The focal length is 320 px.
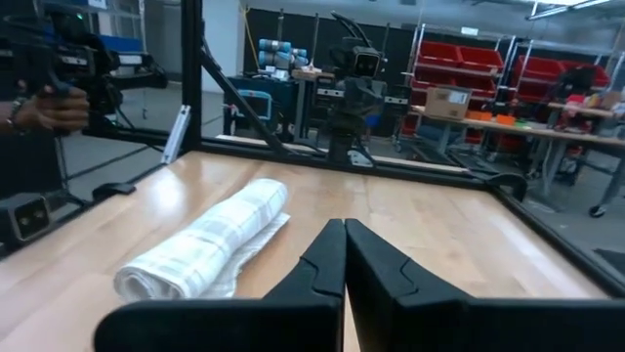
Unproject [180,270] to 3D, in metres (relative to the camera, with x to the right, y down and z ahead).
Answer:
(-0.117, 0.080, 0.275)

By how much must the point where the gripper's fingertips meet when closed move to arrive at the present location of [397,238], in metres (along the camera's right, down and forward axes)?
(0.115, 0.072, 0.371)

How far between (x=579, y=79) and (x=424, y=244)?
14.983ft

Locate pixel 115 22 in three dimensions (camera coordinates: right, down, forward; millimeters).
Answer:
(-2417, -1891, 3807)

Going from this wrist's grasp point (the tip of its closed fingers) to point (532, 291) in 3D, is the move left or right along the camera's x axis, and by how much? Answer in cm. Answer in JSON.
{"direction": "right", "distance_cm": 26.3}

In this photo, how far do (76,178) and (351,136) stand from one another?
225.5cm

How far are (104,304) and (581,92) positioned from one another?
16.173ft

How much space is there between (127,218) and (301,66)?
2.580m

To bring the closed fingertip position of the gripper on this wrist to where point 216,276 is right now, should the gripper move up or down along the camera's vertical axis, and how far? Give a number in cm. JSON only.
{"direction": "down", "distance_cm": 7.8}

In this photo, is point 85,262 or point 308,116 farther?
point 308,116

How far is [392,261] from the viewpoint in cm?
7.4

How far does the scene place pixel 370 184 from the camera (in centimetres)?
69.0

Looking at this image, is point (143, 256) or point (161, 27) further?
point (161, 27)

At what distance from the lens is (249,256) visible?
368mm

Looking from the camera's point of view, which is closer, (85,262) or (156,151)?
(85,262)

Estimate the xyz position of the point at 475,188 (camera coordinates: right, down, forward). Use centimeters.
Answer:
(37.6, 2.4, 74.2)

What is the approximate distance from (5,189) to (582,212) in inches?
182.59

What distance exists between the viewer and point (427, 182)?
745 mm

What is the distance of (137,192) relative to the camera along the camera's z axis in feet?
1.706

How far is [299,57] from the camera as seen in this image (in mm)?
2823

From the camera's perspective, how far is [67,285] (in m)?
0.311

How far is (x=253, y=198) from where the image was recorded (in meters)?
0.416

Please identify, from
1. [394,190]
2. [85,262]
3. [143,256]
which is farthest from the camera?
[394,190]

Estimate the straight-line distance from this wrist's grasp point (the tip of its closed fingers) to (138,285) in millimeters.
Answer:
246

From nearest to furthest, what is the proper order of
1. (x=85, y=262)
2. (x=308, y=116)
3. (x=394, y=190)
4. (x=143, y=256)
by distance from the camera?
(x=143, y=256), (x=85, y=262), (x=394, y=190), (x=308, y=116)

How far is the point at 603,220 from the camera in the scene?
300.8cm

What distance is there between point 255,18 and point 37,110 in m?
3.778
